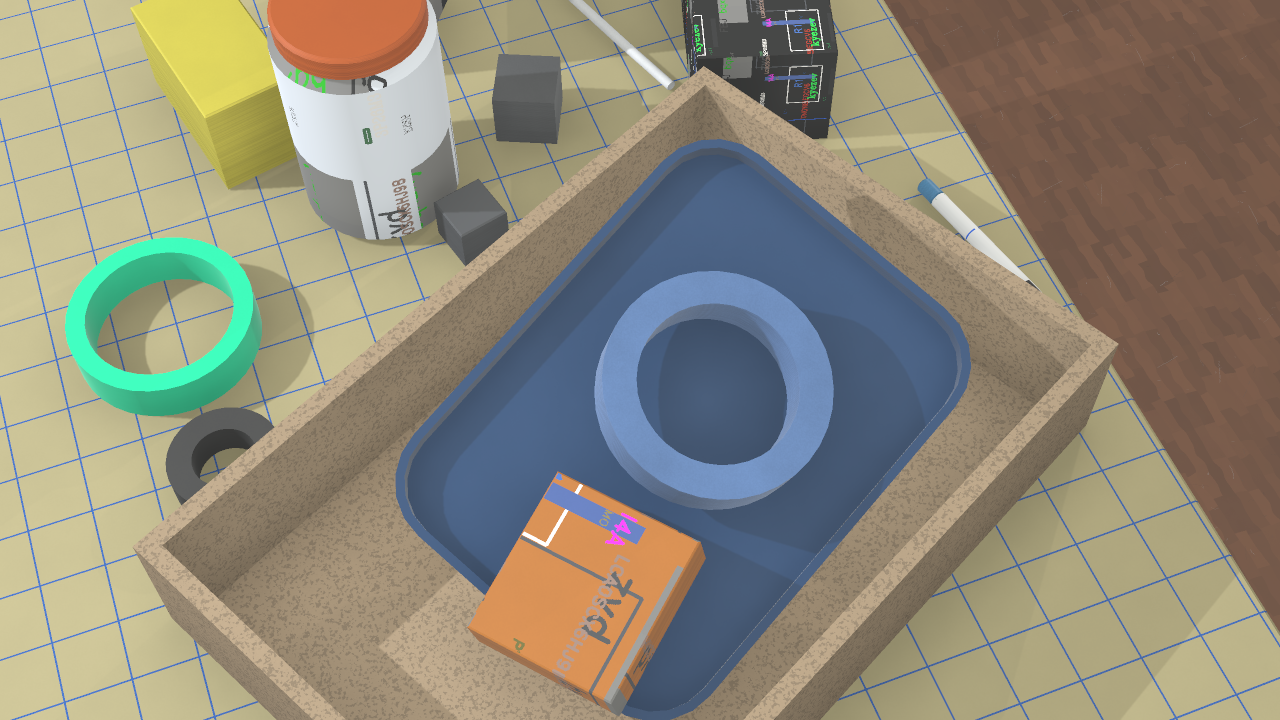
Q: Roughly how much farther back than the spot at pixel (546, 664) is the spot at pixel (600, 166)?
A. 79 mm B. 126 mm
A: B.
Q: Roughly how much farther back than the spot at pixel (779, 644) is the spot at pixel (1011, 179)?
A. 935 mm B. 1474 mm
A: A.
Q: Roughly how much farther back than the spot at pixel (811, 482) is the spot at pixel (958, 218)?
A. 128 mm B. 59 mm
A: A.
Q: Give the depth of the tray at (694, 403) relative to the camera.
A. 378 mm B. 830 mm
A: B.
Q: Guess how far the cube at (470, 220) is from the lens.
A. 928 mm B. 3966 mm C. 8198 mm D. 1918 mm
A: A.
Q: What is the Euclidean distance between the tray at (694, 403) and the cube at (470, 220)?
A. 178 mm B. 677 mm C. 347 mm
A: A.
